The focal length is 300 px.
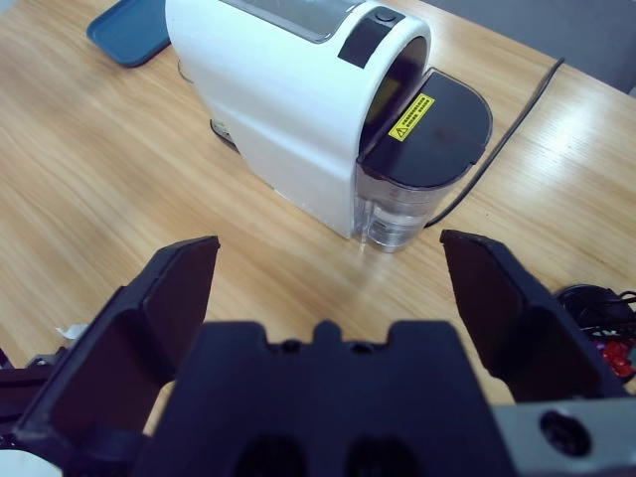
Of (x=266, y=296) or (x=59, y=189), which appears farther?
(x=59, y=189)

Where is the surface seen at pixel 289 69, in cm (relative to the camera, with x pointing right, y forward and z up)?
(-2.5, 19.9, 12.4)

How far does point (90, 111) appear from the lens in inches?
18.69

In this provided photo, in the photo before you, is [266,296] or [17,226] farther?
[17,226]

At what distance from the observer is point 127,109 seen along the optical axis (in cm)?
47.0

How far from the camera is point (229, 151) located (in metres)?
0.43

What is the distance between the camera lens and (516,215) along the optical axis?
0.37 m

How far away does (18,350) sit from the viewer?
1.189ft

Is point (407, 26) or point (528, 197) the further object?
point (528, 197)

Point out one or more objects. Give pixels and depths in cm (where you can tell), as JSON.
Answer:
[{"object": "black cable", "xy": [534, 100]}, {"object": "black round dish", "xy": [596, 318], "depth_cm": 31.8}, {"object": "white coffee machine", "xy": [283, 99], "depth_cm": 21.6}]

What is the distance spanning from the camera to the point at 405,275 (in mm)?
360

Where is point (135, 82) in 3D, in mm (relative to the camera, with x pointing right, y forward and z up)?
(-317, 486, 283)

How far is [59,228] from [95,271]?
9.9 cm

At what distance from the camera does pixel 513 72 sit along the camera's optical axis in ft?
1.43

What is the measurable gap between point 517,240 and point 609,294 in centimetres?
11.1

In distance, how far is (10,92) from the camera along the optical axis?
1.658 ft

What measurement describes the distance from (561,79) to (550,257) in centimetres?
28.3

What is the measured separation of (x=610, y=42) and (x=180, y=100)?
2.06m
